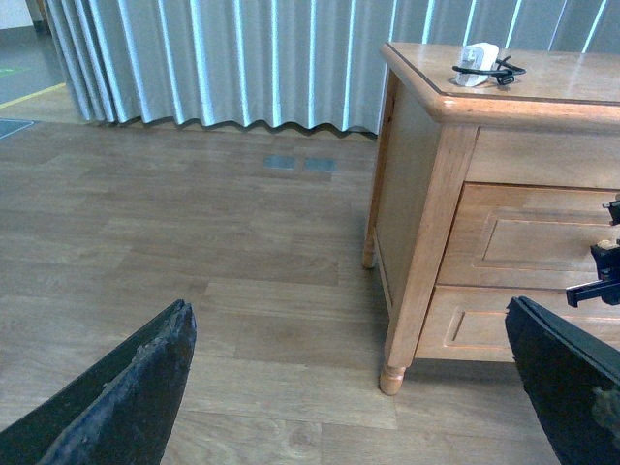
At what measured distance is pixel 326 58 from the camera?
66.28 inches

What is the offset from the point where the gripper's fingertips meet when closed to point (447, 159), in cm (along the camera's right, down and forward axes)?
(13.6, -10.2, 31.0)

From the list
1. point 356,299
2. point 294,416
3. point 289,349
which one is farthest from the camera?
point 356,299

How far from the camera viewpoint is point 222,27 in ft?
5.27

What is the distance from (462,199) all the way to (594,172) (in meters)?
0.14

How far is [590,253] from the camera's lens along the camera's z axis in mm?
478

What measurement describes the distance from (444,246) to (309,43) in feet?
4.71

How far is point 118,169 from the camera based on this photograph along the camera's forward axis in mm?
1425

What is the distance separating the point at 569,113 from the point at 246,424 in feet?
1.98

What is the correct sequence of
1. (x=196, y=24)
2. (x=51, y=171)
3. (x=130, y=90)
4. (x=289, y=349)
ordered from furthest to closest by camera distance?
(x=130, y=90)
(x=196, y=24)
(x=51, y=171)
(x=289, y=349)

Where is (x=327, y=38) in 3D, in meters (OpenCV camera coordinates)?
(0.077, -0.850, 1.634)

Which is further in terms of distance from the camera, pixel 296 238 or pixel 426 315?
pixel 296 238

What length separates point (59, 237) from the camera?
1.04 m

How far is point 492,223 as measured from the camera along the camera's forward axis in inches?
18.02

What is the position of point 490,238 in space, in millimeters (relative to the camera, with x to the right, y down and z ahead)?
(221, 1, 470)

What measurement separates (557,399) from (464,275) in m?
0.45

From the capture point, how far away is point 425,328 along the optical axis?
0.56 metres

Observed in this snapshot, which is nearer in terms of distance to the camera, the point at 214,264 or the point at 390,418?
the point at 390,418

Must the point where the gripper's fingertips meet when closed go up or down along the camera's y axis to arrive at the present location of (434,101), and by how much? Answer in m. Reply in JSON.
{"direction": "up", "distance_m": 0.153}

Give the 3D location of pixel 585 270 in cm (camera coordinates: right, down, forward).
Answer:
(35.6, 4.2, 49.3)

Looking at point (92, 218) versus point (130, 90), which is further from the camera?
point (130, 90)

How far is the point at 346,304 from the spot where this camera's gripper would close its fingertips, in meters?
0.78

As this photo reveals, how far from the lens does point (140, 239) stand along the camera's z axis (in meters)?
1.05

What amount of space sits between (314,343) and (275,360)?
3.41 inches

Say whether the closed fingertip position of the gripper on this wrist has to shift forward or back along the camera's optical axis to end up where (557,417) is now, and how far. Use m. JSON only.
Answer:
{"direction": "back", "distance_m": 0.020}

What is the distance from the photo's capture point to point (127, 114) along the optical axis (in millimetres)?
1823

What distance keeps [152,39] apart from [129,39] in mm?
92
